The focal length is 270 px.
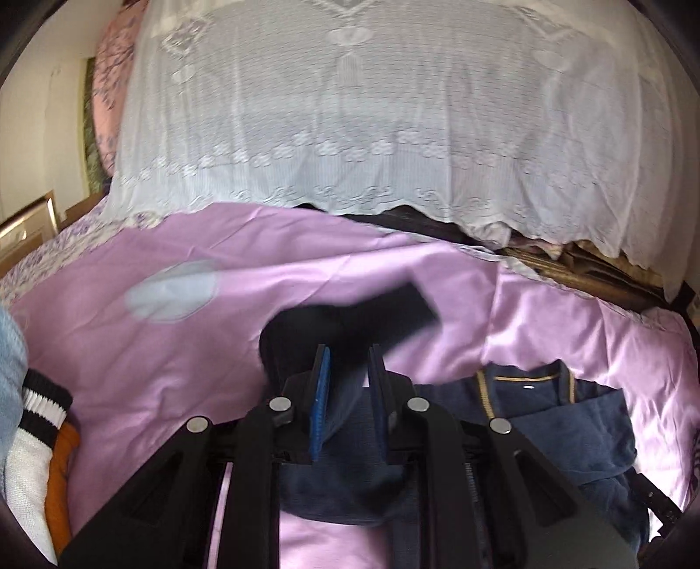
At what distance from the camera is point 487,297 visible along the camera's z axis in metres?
0.381

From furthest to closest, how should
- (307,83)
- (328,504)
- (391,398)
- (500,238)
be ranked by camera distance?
(500,238) > (307,83) > (328,504) > (391,398)

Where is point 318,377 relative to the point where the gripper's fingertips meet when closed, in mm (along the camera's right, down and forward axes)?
(-10, -3, -41)

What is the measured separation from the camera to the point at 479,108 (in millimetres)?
408

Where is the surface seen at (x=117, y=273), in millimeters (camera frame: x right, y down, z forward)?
(-395, -23, 334)

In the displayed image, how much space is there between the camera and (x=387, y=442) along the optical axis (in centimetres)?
6.4

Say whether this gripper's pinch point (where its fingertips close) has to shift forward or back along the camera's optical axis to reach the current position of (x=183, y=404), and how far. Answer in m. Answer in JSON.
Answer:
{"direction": "forward", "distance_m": 0.066}

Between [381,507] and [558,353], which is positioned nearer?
[381,507]

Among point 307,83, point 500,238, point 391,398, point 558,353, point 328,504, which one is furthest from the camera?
point 500,238

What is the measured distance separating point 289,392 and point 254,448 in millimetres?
30

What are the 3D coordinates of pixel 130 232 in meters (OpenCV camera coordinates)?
(-0.489, -0.122, 0.448)

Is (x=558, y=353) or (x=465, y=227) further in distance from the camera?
(x=465, y=227)

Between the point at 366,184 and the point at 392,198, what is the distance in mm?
66

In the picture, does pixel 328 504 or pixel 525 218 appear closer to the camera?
pixel 328 504

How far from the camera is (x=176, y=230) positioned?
482 millimetres

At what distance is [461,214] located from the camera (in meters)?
0.535

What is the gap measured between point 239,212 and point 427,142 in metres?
0.424

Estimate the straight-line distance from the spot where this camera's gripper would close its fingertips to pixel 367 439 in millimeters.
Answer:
103

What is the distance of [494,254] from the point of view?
20.84 inches

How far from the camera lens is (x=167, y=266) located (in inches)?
14.28

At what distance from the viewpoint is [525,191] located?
44.8 centimetres

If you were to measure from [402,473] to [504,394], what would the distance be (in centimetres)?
15.5

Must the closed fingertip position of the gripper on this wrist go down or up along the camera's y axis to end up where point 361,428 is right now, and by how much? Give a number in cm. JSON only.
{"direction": "down", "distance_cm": 8.0}

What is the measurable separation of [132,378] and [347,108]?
0.593 m

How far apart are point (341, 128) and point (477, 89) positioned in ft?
1.004

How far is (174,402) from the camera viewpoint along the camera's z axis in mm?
196

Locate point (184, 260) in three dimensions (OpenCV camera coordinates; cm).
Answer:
(-27.0, -4.4, 38.4)
